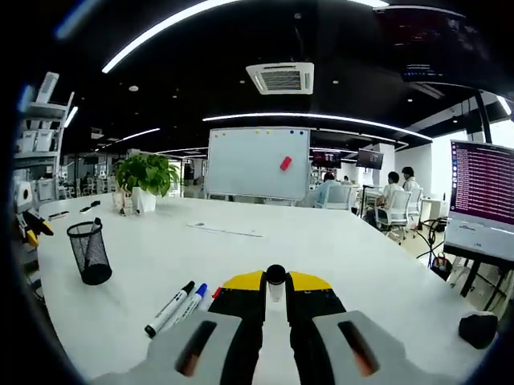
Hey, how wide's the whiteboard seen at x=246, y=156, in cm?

~59.9 cm

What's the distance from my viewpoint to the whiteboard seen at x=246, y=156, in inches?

~55.2 in

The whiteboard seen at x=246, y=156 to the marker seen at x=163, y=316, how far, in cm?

~135.4 cm

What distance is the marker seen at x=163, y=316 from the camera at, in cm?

~14.1 cm

